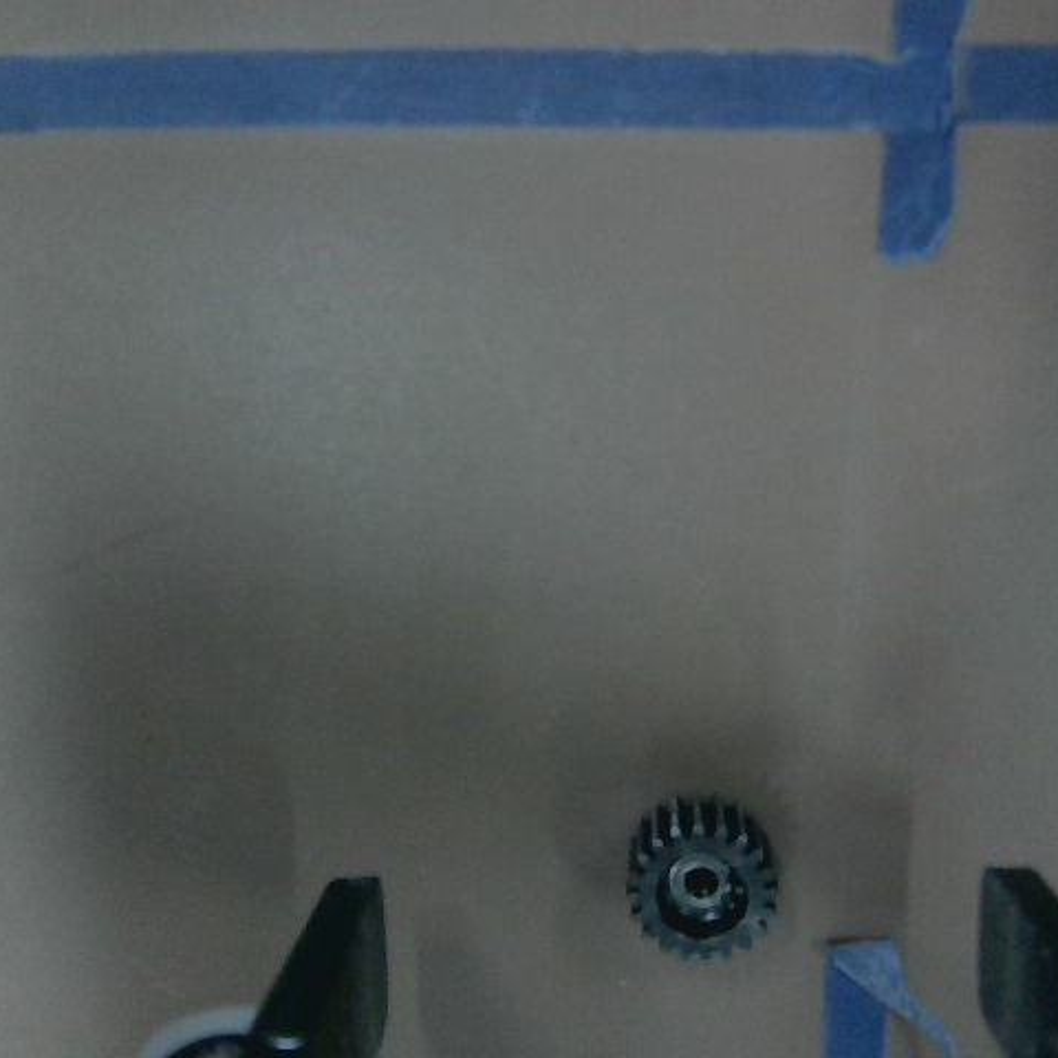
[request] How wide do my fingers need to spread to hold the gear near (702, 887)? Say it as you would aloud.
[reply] two centimetres
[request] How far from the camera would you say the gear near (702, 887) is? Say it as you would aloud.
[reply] fifteen centimetres
